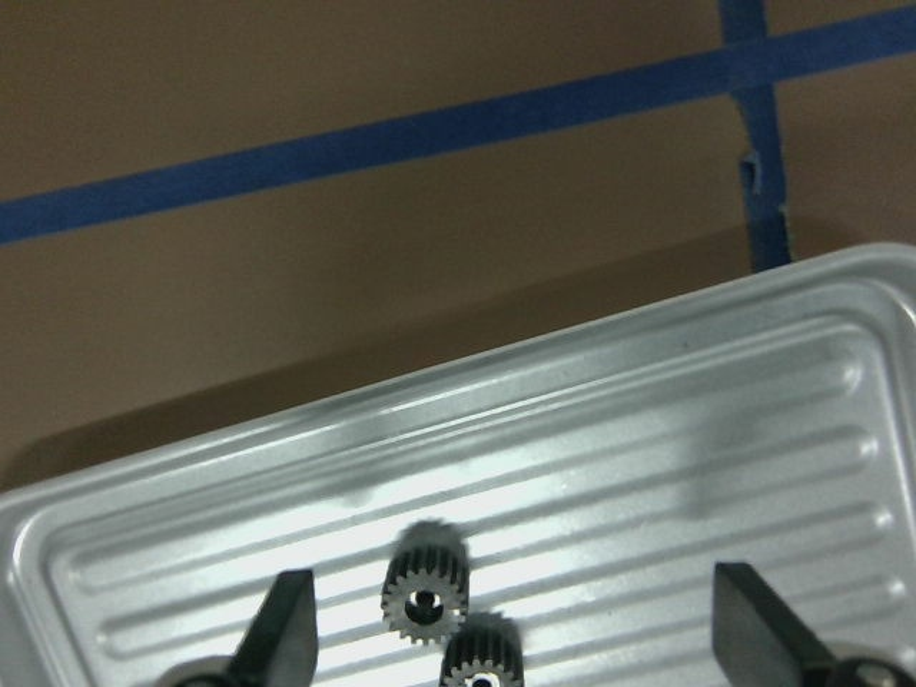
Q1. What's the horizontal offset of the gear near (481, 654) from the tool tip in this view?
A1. left 0.3 inches

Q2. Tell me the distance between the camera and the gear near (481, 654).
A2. approx. 6.5 inches

